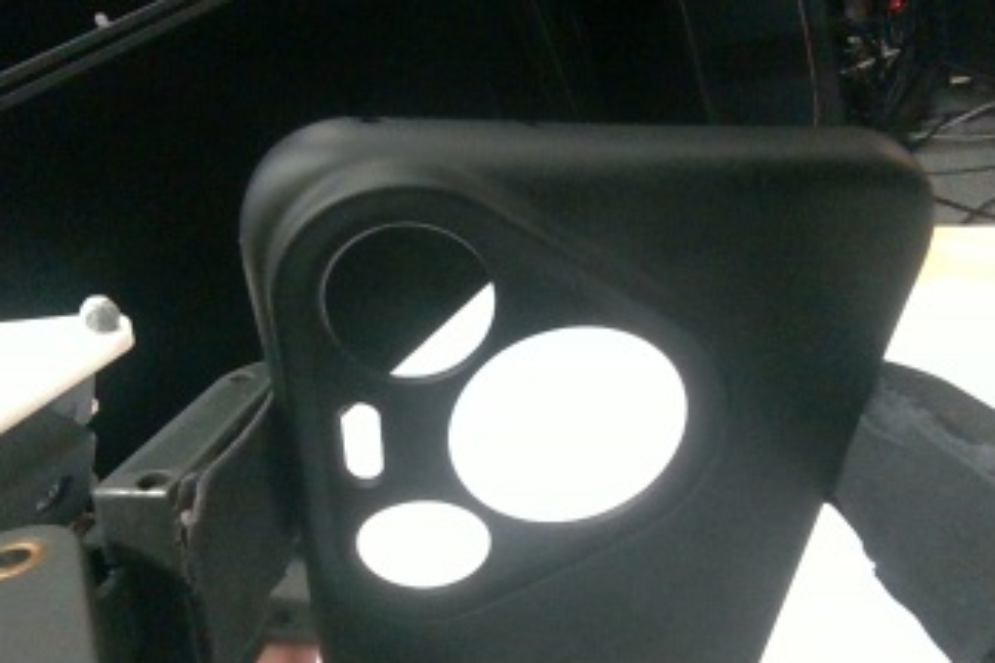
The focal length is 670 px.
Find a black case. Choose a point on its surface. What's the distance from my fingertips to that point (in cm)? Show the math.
Where the fingertips would meet: at (554, 396), depth: about 11.2 cm
Black case: at (726, 244), depth: about 7.3 cm
Ahead = object depth - fingertip depth = 7.3 - 11.2 = -3.9 cm
Right of the fingertips: about 1.6 cm
Down from the fingertips: about -1.9 cm
Distance = sqrt(ahead^2 + right^2 + down^2) = sqrt((-3.9)^2 + 1.6^2 + (-1.9)^2) = 4.6 cm
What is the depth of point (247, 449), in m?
0.076
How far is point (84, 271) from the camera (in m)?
0.868
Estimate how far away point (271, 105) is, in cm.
103.1
